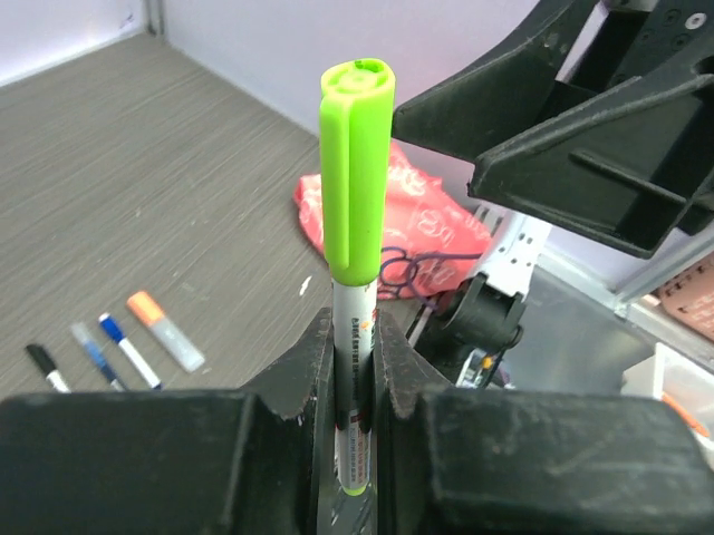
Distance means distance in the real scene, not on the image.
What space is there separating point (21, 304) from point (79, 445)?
57.2 centimetres

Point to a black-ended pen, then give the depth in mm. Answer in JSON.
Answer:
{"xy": [45, 366], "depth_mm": 446}

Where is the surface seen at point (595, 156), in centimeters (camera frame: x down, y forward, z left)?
(-3.7, 14.3, -7.9)

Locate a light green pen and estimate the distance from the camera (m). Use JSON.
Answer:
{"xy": [355, 295], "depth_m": 0.092}

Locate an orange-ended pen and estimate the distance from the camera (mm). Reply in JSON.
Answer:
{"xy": [164, 330], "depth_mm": 497}

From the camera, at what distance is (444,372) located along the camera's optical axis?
572mm

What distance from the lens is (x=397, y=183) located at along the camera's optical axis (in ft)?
2.09

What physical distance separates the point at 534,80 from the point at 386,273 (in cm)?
40.5

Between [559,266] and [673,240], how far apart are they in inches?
6.69

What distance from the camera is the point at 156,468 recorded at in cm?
3.1

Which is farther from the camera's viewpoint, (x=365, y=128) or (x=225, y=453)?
(x=365, y=128)

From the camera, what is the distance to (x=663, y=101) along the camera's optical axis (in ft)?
0.44

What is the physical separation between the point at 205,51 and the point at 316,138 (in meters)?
0.30

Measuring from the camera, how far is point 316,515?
83 mm

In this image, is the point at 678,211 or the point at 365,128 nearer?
the point at 365,128

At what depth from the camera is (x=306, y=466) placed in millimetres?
67

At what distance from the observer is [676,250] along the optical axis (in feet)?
2.24

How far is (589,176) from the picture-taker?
0.485ft

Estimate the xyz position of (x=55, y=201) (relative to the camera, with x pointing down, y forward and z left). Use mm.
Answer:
(-89, 566, 396)

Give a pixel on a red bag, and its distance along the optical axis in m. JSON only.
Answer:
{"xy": [430, 223], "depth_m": 0.646}

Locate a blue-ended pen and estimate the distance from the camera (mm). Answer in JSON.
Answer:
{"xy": [126, 348], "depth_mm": 480}

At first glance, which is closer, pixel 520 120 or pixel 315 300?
pixel 520 120

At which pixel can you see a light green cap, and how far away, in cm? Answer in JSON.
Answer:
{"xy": [357, 167], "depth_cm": 7.3}
